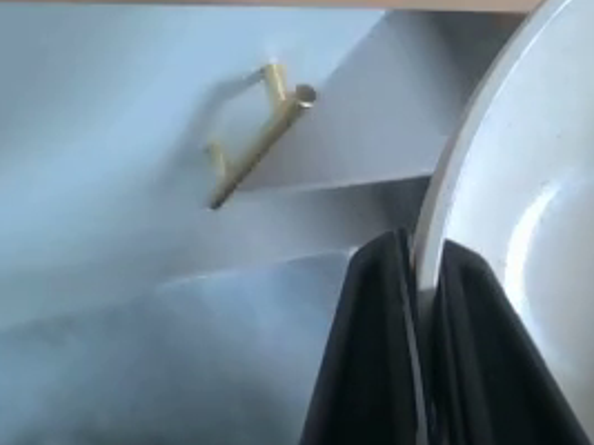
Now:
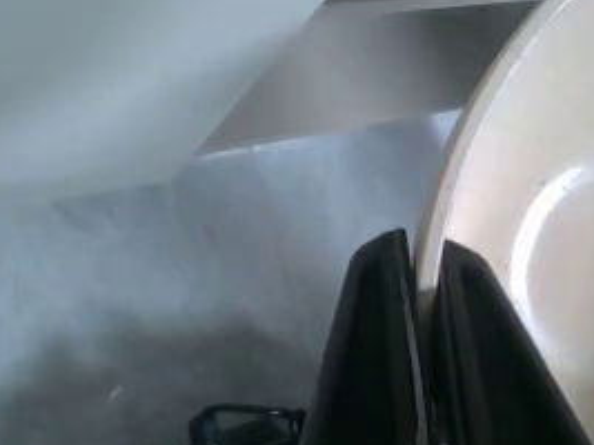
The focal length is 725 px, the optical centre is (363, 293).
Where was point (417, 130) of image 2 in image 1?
[336, 262]
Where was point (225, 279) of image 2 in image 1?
[171, 384]
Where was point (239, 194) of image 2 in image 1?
[185, 314]
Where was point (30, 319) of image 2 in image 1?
[5, 418]
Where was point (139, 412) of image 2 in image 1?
out of view
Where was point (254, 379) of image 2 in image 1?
out of view
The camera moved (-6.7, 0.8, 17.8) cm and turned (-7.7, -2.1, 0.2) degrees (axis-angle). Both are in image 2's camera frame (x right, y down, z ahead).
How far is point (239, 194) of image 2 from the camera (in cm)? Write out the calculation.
In image 1: (185, 314)
Lens distortion: small
Corrected for the turn = (185, 314) rotated by (7.7, 2.1, -0.2) degrees = (212, 217)
Shift in x = 212 − 239 = -27 px
Pixels from centre = 212 − 363 = -151 px
Depth = (focal length × move right − pixels from centre × move ahead) / shift = (725 × (-6.7) − (-151) × 17.8) / (-27) = (-4857.5 − (-2687.8)) / (-27) = -2169.7 / (-27) = 80.4 cm
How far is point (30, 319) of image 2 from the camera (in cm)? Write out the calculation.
In image 1: (5, 418)
Lens distortion: small
Corrected for the turn = (5, 418) rotated by (7.7, 2.1, -0.2) degrees = (42, 319)
Shift in x = 42 − 30 = 12 px
Pixels from centre = 42 − 363 = -321 px
Depth = (focal length × move right − pixels from centre × move ahead) / shift = (725 × (-6.7) − (-321) × 17.8) / 12 = (-4857.5 − (-5713.8)) / 12 = 856.3 / 12 = 71.4 cm
